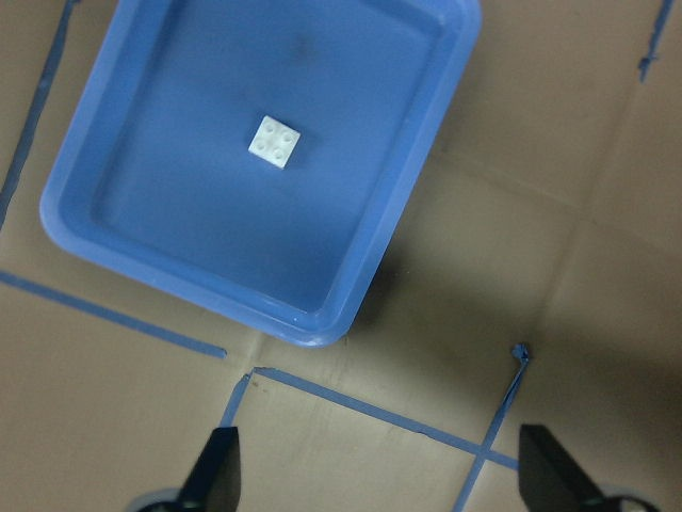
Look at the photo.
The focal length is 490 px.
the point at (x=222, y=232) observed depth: 42.8 centimeters
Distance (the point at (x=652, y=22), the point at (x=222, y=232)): 43.9 centimeters
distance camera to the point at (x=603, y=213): 46.7 centimeters
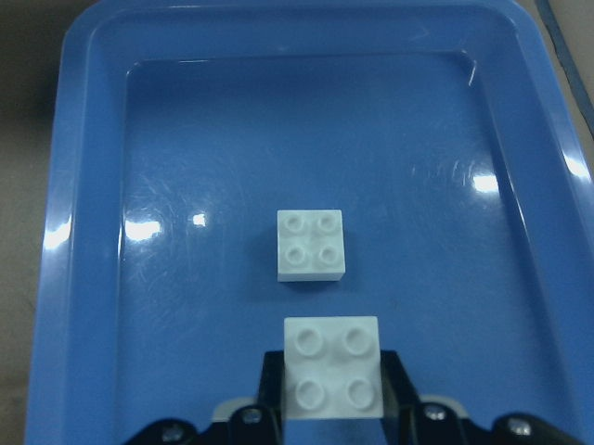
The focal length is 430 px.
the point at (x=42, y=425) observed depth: 16.5 centimeters
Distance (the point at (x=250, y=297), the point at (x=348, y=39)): 16.5 centimeters
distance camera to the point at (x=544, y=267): 22.5 centimeters
